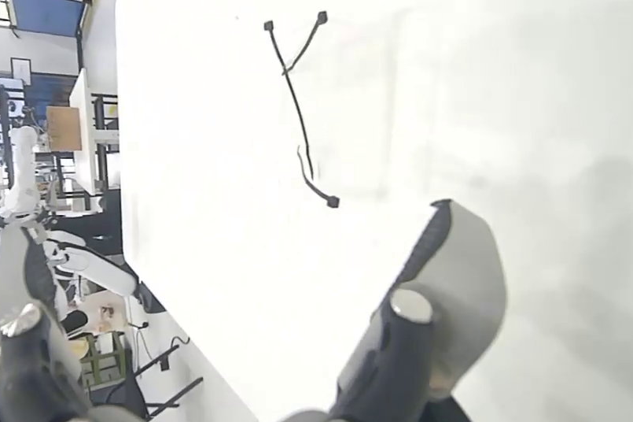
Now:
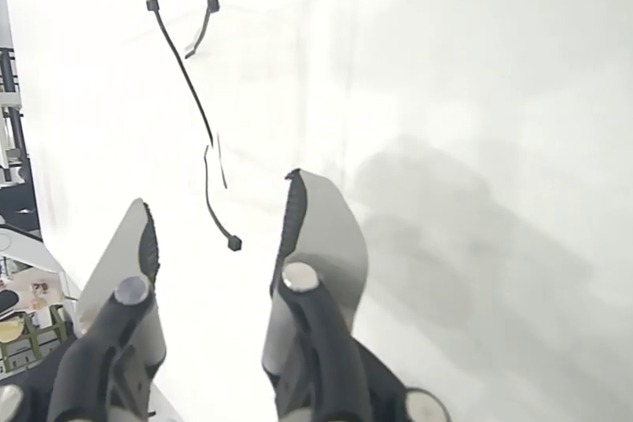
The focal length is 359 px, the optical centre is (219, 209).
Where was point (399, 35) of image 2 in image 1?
[485, 31]
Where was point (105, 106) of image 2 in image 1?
[202, 126]
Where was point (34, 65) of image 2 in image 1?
[135, 100]
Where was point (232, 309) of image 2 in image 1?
[316, 297]
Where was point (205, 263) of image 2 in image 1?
[291, 255]
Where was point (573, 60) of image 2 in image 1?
out of view
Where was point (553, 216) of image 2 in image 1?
out of view
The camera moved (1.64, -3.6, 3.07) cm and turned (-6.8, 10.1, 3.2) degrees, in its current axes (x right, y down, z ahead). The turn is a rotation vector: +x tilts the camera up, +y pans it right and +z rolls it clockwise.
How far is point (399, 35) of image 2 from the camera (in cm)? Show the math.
Same point in image 1: (485, 31)
Lens distortion: small
Corrected for the turn = (485, 31) rotated by (6.8, -10.1, -3.2) degrees = (401, -16)
Parallax in y = -16 - 35 = -51 px
Pixels from centre = -16 - 209 = -225 px
Depth = (focal length * move down - pixels from centre * move ahead) / parallax = (359 * (-3.6) - (-225) * 3.07) / (-51) = (-1292.4 - (-690.75)) / (-51) = -601.65 / (-51) = 11.8 cm
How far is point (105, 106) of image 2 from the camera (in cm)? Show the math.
Same point in image 1: (202, 126)
Lens distortion: small
Corrected for the turn = (202, 126) rotated by (6.8, -10.1, -3.2) degrees = (129, 80)
Parallax in y = 80 - 106 = -26 px
Pixels from centre = 80 - 209 = -129 px
Depth = (focal length * move down - pixels from centre * move ahead) / parallax = (359 * (-3.6) - (-129) * 3.07) / (-26) = (-1292.4 - (-396.03)) / (-26) = -896.37 / (-26) = 34.5 cm
